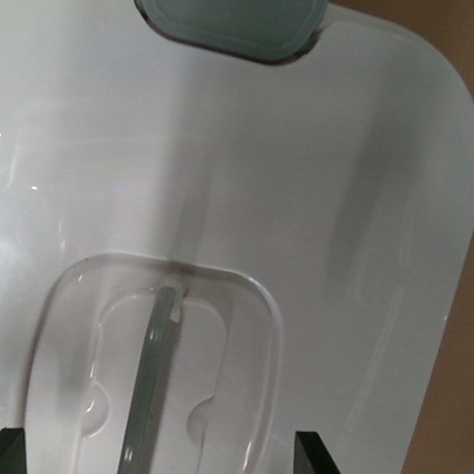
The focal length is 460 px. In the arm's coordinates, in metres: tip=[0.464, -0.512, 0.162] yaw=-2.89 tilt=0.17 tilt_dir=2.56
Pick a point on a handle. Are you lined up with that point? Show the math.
Handle: pixel (151, 383)
Where the gripper would land: (157, 401)
Offset right in the picture ≈ -0.003 m
Offset up in the picture ≈ 0.010 m
Picture right, in the arm's axes = (cos(yaw), sin(yaw)) = (cos(-2.89), sin(-2.89)) = (-0.969, -0.249)
Picture up, in the arm's axes = (-sin(yaw), cos(yaw)) = (0.249, -0.969)
Move = offset right × picture right + offset up × picture up = -0.003 × (-0.969, -0.249) + 0.010 × (0.249, -0.969) = (0.005, -0.009) m
Goal = tip + move = (0.464, -0.512) + (0.005, -0.009) = (0.469, -0.521) m
Length of the move = √(0.005² + (-0.009)²) = 0.010 m
Lined up (within 0.02 m)? 0.010 < 0.02, so yes
